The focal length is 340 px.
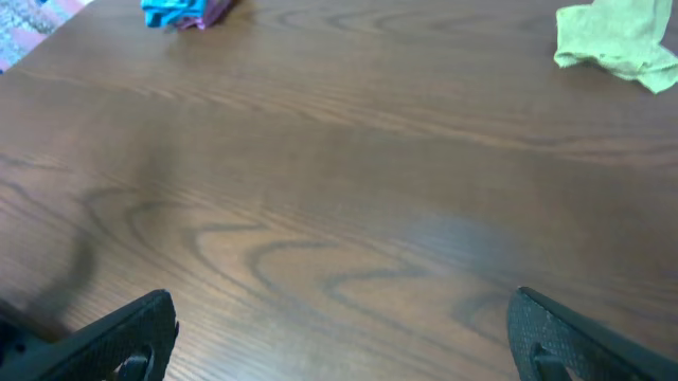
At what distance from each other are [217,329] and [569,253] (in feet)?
1.216

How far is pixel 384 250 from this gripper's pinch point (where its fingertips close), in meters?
0.291

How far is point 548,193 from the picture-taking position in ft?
1.248

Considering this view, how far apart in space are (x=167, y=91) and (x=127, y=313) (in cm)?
62.7

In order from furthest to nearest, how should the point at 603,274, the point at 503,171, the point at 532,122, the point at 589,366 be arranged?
the point at 532,122 → the point at 503,171 → the point at 603,274 → the point at 589,366

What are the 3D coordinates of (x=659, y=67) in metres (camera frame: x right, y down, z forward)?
(0.399, -0.150, 0.420)

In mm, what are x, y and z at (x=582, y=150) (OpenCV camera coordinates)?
(290, -45, 401)

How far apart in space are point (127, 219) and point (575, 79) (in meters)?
0.639

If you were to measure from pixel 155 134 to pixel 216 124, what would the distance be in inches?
4.22

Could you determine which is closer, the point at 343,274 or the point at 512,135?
the point at 343,274

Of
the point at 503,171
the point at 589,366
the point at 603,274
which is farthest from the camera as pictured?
the point at 503,171

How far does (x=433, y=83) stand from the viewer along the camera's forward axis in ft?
1.657

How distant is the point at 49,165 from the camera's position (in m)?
0.562

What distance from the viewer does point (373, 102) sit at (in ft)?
1.657

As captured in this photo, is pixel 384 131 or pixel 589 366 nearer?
pixel 589 366

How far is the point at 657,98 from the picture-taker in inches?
16.54

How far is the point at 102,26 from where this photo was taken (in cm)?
80.3

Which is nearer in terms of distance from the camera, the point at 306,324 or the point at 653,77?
the point at 306,324

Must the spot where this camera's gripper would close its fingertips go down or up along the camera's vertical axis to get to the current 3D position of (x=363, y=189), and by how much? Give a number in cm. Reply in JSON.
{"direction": "up", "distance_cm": 3.3}

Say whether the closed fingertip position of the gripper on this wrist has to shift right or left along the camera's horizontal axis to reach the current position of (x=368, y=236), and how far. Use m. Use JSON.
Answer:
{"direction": "right", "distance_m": 0.037}

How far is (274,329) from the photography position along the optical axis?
0.354 meters

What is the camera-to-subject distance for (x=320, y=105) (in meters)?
0.521

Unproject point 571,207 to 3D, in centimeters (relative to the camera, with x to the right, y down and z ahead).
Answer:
(25.3, 2.1, 36.6)

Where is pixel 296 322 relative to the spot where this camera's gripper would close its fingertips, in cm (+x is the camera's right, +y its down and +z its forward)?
(-4.1, 10.3, 26.0)

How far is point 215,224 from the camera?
0.438 m

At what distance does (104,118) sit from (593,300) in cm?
74.8

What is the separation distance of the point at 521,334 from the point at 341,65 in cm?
53.5
